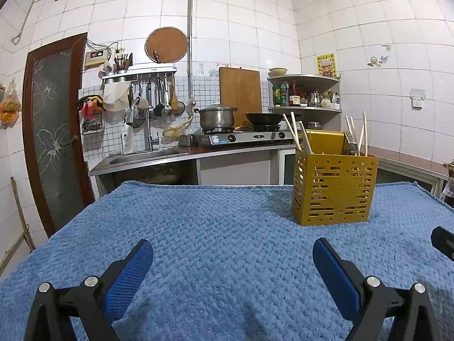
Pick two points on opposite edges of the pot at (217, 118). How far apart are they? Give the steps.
Physical span ≈ 17.0 cm
Edge pixels: (215, 103), (217, 128)
Span in the image = sqrt((217 - 215)^2 + (128 - 103)^2) = 25 px
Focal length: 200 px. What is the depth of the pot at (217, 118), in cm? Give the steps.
Distance from the camera = focal length * physical span / span in the image = 200 * 17.0 / 25 = 136.0 cm
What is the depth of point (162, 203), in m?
0.439
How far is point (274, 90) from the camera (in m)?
1.795
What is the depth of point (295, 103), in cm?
168.5
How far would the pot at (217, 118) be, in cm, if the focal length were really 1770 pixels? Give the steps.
Distance from the camera = focal length * physical span / span in the image = 1770 * 17.0 / 25 = 1203.6 cm
